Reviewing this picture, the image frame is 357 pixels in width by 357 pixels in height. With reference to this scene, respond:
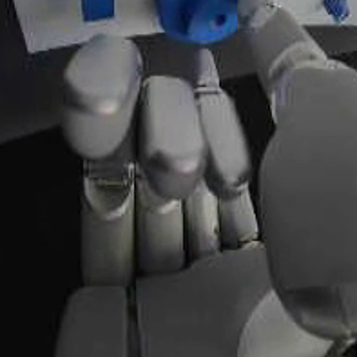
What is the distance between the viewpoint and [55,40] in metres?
0.122

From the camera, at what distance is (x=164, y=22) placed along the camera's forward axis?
0.119 metres

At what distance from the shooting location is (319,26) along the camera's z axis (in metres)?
0.219

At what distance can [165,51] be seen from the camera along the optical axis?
0.177m

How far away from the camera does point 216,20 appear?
4.61 inches
